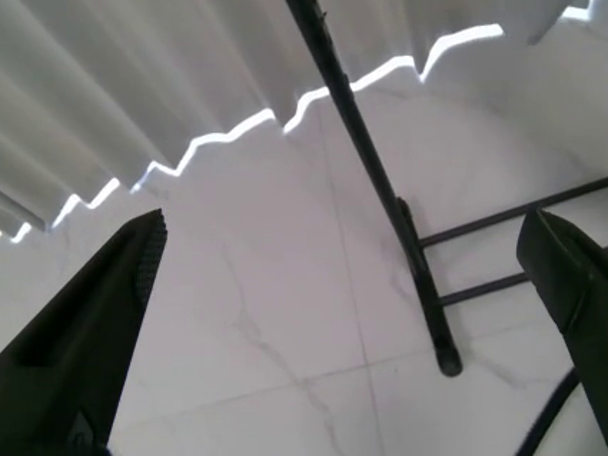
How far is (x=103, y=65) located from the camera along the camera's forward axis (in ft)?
4.008

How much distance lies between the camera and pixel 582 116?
101.3cm

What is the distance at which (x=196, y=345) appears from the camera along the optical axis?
3.556 ft

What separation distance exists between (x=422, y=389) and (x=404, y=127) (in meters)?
0.664

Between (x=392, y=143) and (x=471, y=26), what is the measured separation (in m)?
0.415

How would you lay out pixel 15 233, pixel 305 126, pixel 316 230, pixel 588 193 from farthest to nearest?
1. pixel 15 233
2. pixel 305 126
3. pixel 316 230
4. pixel 588 193

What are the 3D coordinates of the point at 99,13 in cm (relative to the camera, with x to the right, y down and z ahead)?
(-50.6, -53.1, 114.1)

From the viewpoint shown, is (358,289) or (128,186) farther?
(128,186)

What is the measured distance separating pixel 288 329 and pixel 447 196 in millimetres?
462

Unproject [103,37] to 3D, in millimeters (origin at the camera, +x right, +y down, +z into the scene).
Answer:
(-513, -487, 1182)

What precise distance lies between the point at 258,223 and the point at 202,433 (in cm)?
52.2

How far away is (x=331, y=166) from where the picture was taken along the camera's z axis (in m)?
1.225

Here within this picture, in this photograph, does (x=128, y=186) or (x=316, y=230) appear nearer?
(x=316, y=230)

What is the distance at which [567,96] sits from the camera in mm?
1058

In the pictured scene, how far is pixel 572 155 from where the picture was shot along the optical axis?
972 millimetres

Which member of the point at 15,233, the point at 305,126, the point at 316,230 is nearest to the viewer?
the point at 316,230

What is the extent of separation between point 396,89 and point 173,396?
97.3 centimetres

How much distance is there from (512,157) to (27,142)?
132.2cm

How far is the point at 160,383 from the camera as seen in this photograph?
3.482 ft

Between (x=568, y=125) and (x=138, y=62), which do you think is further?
(x=138, y=62)

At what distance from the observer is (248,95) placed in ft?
4.417

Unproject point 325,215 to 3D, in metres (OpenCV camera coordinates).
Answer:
(0.053, -0.031, 1.144)

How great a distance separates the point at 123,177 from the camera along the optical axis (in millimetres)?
1478
